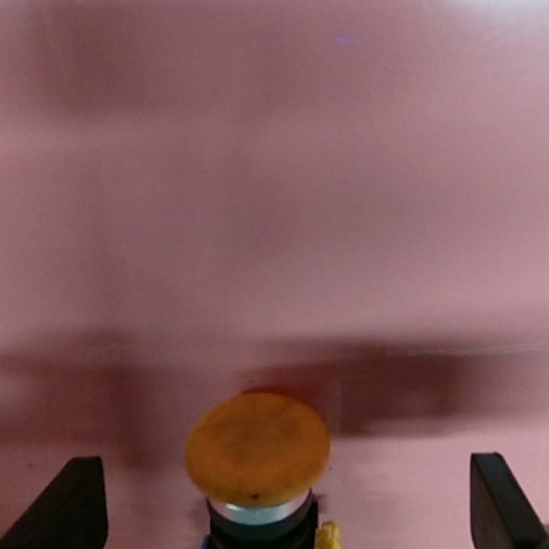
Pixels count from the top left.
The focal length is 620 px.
Would you mind estimating how wide the button seen at (260,471) is? Give it in cm. Return JSON. -> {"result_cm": 3.9}
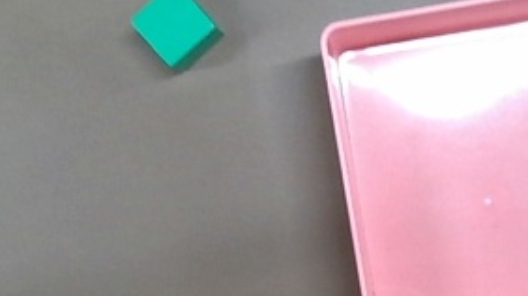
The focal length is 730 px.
Would you mind estimating how wide the green cube seen at (175,29) is? Give it in cm. Return JSON. -> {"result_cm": 5.3}
